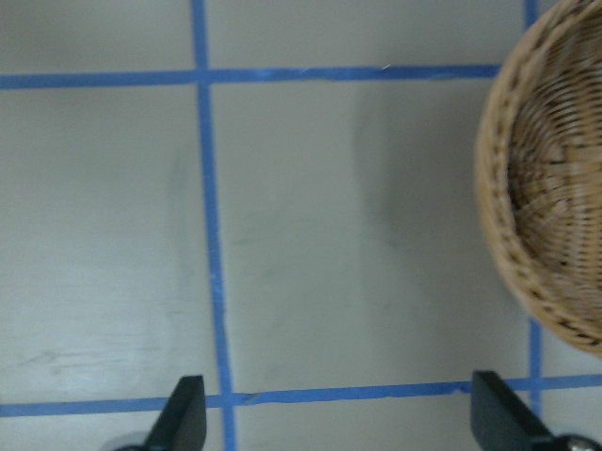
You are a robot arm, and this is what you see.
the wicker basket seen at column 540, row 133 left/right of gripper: Right.
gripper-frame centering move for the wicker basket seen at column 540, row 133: Right by 15.9 centimeters; up by 11.0 centimeters.
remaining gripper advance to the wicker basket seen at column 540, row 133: 16.3 centimeters.
